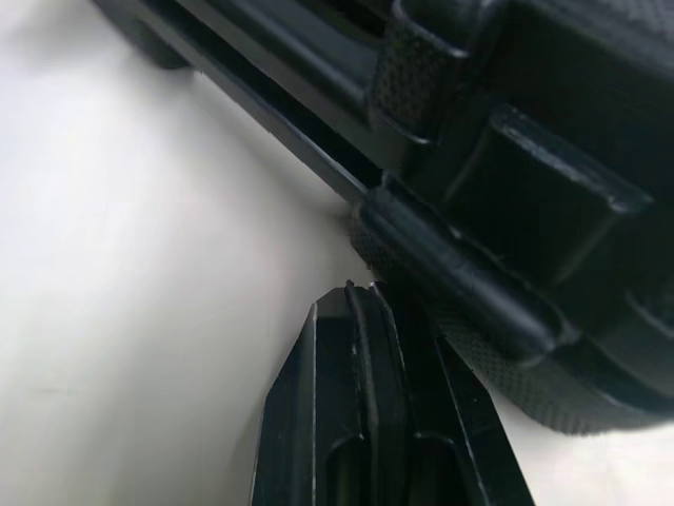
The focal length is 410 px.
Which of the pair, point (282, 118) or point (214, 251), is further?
point (214, 251)

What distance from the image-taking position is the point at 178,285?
0.316 ft

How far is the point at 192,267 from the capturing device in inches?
3.89

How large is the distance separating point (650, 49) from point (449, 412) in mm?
51

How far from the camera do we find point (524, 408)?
71mm

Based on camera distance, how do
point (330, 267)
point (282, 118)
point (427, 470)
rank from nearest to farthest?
point (427, 470)
point (282, 118)
point (330, 267)

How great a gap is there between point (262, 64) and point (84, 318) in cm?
6.8

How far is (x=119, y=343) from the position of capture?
0.293 ft

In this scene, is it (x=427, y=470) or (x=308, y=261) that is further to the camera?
(x=308, y=261)

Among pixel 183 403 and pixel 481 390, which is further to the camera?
pixel 183 403

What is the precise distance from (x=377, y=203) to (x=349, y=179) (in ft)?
0.034

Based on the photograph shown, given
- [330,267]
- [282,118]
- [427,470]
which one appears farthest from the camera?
[330,267]

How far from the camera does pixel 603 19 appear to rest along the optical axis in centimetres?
4.8

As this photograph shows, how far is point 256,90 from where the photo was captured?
0.268ft

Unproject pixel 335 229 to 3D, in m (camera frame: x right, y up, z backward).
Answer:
(-0.001, 0.007, -0.104)

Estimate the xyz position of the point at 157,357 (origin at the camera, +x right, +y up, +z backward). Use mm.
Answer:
(-39, -22, -88)

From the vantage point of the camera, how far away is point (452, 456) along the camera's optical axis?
0.055 metres

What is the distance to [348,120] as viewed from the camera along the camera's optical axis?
63mm

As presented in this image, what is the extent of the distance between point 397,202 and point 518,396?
0.038 metres

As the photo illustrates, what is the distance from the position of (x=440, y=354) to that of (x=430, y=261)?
0.016 metres

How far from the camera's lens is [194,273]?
0.098 metres

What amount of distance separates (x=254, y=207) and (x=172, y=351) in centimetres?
4.1

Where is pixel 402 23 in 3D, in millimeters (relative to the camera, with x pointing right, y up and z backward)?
(8, 30, -53)
